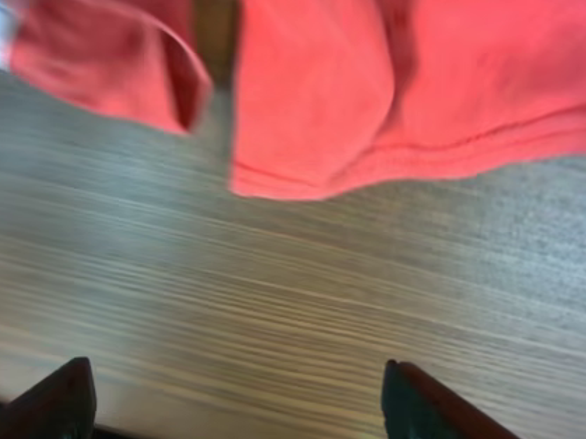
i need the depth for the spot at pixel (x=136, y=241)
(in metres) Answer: 0.236
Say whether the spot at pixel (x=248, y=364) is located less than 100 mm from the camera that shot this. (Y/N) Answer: N
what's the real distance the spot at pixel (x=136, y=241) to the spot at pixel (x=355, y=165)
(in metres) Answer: 0.126
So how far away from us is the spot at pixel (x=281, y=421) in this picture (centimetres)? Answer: 32.8
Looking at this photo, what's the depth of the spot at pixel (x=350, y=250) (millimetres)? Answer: 219
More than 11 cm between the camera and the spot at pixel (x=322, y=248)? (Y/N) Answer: Y
